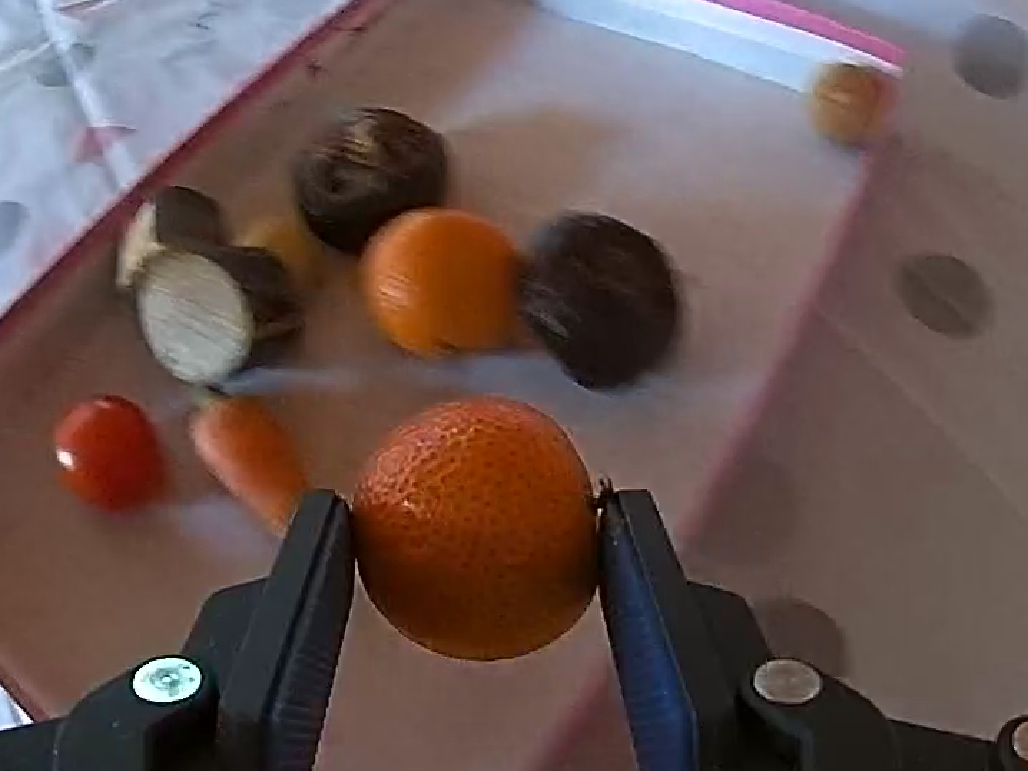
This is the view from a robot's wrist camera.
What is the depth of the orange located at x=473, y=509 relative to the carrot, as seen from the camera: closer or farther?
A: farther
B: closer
B

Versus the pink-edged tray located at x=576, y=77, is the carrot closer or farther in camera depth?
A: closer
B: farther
A

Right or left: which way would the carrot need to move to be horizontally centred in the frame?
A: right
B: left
A

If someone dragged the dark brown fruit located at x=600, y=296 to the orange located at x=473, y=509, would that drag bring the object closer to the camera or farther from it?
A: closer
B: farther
A

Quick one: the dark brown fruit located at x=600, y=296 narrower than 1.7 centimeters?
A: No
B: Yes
A

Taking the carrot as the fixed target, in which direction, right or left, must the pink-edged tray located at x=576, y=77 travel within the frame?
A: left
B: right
A

